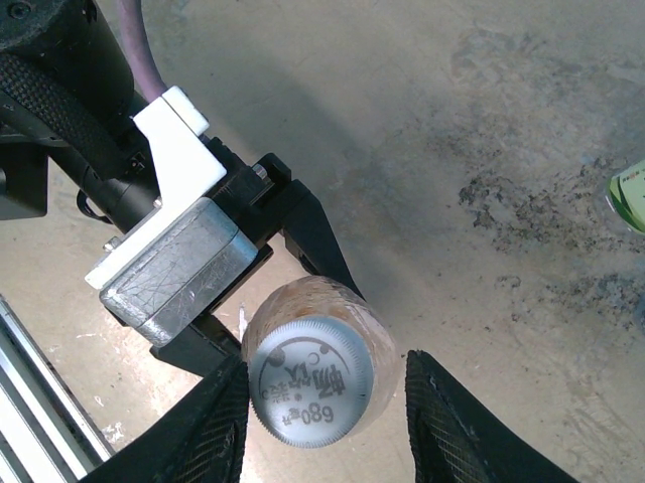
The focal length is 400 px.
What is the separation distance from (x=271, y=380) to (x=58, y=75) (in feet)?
0.415

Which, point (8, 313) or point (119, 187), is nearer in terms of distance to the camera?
point (119, 187)

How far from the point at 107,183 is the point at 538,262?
1.131ft

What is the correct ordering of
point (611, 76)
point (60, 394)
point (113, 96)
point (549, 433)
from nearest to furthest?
point (113, 96) < point (549, 433) < point (60, 394) < point (611, 76)

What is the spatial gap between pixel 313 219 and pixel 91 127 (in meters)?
0.097

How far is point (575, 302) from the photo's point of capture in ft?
1.133

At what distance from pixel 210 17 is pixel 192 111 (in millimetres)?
377

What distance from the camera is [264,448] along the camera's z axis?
331 mm

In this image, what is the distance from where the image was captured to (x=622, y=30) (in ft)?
1.313

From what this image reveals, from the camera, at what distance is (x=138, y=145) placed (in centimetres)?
18.4

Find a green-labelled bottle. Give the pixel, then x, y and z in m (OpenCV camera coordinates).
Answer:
(630,197), at (0.245, -0.033, 0.312)

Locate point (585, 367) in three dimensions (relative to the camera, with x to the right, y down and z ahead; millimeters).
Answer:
(224, 110, 334)

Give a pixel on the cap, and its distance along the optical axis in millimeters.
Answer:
(310,381), 96 millimeters

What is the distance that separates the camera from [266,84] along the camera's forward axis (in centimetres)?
40.4

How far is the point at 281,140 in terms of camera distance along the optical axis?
1.281 ft

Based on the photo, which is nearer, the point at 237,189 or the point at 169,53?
the point at 237,189

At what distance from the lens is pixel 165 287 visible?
0.111 m

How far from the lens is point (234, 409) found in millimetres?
81

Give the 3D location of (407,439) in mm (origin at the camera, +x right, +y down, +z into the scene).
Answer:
(71, 167, 328)
